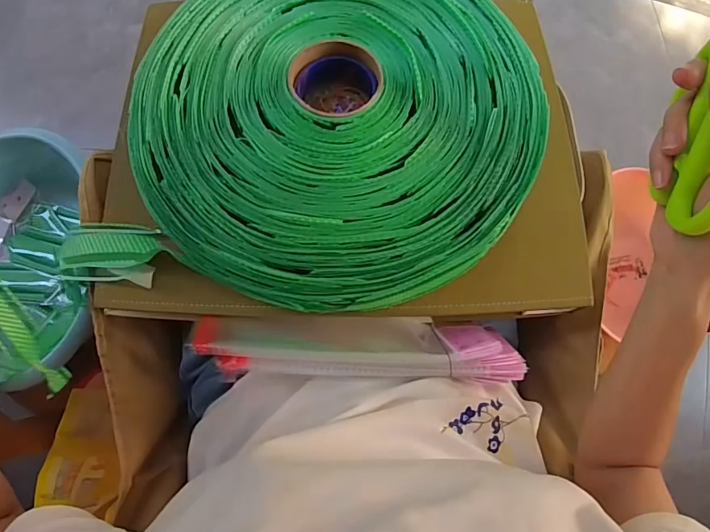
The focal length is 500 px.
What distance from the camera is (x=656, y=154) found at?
0.213 m

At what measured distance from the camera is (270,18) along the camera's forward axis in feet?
1.334

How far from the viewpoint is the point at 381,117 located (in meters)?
0.387

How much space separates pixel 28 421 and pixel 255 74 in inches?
18.91

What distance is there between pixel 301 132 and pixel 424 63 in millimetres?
127

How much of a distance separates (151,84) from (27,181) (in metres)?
0.377

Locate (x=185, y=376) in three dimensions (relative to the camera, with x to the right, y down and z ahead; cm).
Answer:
(-16.6, 11.3, 46.3)

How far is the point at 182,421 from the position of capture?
1.431 feet

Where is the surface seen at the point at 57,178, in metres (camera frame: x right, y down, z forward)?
(-0.440, -0.119, 0.628)

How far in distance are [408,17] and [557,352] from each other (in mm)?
358

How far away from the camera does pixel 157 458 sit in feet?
1.303

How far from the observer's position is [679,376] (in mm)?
256

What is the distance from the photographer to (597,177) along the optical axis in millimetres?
451

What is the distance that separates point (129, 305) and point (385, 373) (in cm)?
23.1

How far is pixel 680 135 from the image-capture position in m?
0.200

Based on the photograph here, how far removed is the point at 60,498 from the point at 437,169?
655 mm

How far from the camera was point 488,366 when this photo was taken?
39.2 cm

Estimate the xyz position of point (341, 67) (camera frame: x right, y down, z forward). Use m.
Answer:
(-0.011, -0.179, 0.423)
